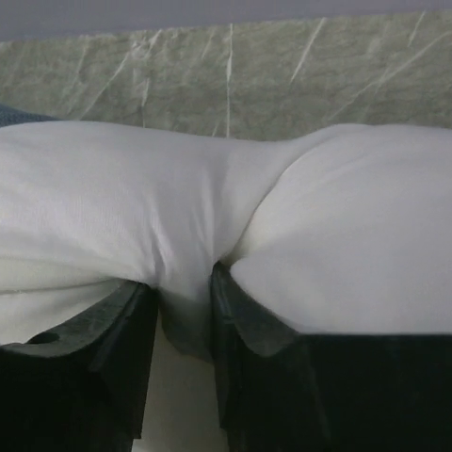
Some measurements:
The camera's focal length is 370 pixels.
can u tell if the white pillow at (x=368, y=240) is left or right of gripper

Right

